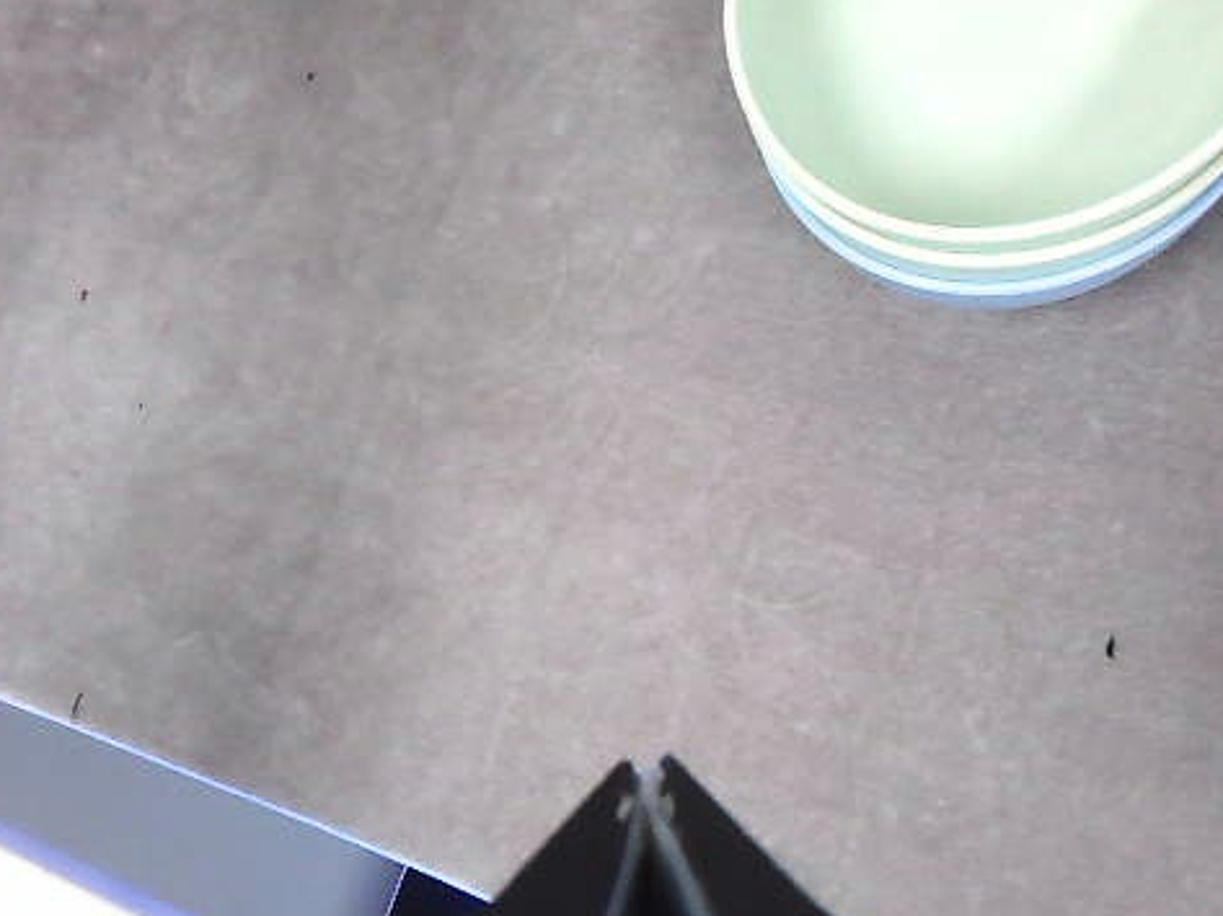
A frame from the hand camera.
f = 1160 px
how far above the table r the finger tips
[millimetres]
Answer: I'd estimate 215 mm.
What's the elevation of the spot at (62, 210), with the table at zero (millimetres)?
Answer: Its height is 0 mm.
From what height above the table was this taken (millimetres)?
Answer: The camera is at 345 mm.
